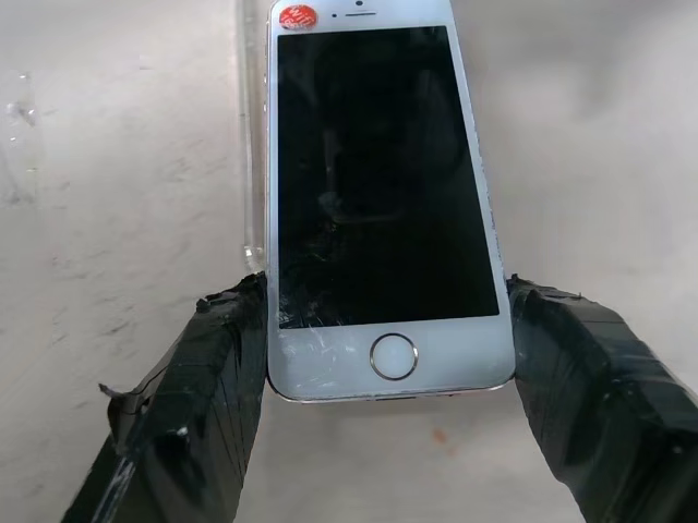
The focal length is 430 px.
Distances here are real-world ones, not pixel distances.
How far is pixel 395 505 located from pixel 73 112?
0.150 meters

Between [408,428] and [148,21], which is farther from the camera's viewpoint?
[148,21]

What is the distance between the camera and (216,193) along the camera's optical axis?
0.130m

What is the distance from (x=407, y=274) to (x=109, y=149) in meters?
0.101

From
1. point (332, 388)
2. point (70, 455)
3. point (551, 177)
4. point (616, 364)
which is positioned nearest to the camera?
point (616, 364)

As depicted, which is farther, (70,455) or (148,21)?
(148,21)

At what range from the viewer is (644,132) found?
0.131 metres

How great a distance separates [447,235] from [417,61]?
0.052 m

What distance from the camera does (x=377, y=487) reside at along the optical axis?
108 millimetres

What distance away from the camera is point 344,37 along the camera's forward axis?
0.121 metres

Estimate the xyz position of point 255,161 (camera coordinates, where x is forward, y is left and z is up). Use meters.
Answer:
(0.132, 0.027, 0.031)

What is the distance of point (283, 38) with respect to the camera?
12.2 centimetres

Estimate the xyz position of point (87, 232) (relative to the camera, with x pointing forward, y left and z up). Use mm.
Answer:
(127, 76, 9)

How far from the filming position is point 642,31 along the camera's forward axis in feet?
0.455

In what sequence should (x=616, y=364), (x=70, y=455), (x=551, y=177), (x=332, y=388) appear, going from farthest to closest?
1. (x=551, y=177)
2. (x=70, y=455)
3. (x=332, y=388)
4. (x=616, y=364)

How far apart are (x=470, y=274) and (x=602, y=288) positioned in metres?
0.051

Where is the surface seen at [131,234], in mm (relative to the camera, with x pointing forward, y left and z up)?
(127, 63, 8)

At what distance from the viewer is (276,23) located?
12.4 centimetres

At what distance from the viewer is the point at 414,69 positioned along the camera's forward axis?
0.116m

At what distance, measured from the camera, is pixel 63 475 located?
0.110 meters

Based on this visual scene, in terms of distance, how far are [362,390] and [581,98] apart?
117 millimetres

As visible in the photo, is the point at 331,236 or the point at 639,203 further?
the point at 639,203
